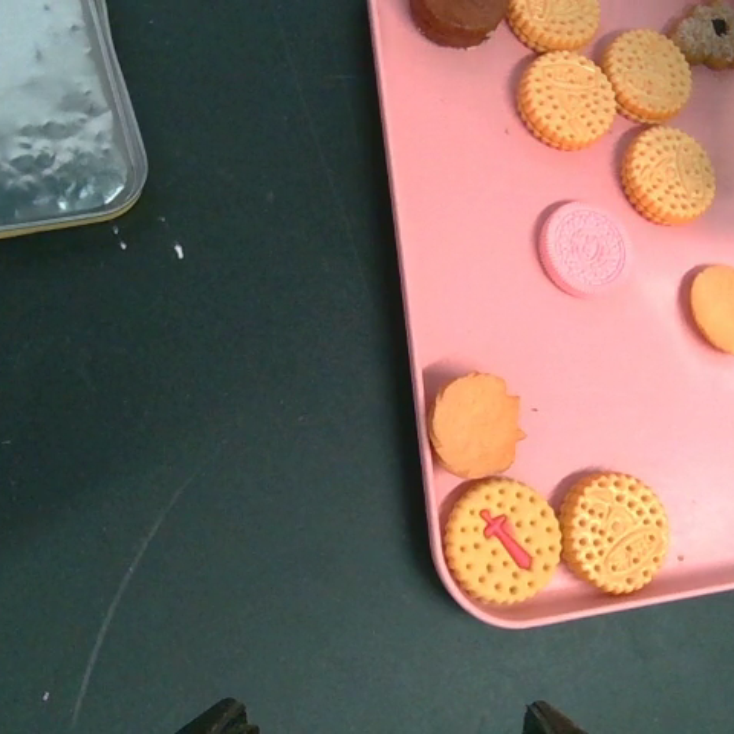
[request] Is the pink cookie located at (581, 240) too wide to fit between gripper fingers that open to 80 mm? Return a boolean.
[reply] False
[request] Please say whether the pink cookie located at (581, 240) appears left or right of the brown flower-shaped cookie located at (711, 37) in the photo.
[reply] left
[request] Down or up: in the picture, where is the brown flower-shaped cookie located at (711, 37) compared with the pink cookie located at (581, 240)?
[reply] up
